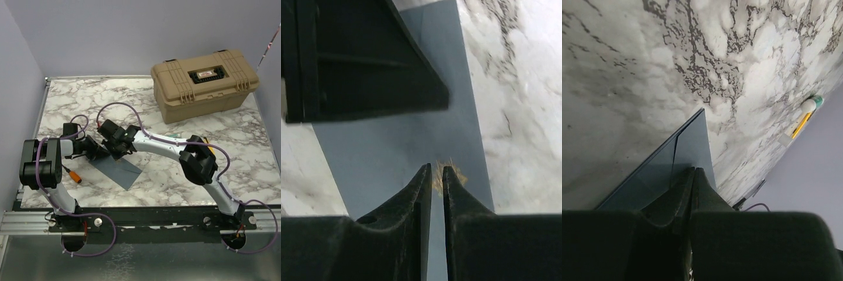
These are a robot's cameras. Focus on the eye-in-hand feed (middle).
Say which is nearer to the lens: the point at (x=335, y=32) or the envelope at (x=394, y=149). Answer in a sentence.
In the depth comparison of the point at (x=335, y=32) and the envelope at (x=394, y=149), the closer one is the point at (x=335, y=32).

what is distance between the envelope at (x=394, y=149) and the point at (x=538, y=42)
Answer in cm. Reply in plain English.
Straight-line distance, the envelope at (x=394, y=149) to the point at (x=538, y=42): 11.0 centimetres.

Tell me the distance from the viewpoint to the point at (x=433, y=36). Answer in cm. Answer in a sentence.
Along the camera's viewing axis, the point at (x=433, y=36) is 14.3 centimetres out.

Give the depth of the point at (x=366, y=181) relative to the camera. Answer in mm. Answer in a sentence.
Relative to the camera, the point at (x=366, y=181) sits at a depth of 189 millimetres.

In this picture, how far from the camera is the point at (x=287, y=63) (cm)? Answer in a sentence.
The distance from the camera to the point at (x=287, y=63) is 8.2 centimetres.

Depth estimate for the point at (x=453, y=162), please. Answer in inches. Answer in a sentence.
Looking through the camera, the point at (x=453, y=162) is about 6.7 inches away.

